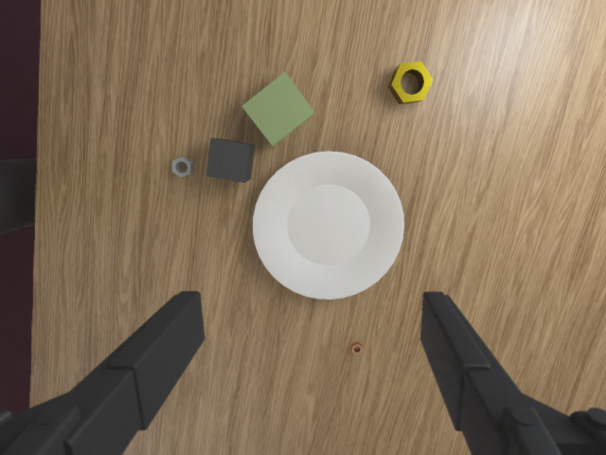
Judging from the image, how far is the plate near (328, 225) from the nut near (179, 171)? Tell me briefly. Looks like 17.4 centimeters.
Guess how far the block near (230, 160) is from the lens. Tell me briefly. Close to 38.1 centimeters.
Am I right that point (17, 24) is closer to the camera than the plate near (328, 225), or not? no
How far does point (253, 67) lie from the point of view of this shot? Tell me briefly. Maybe 39.7 centimeters.
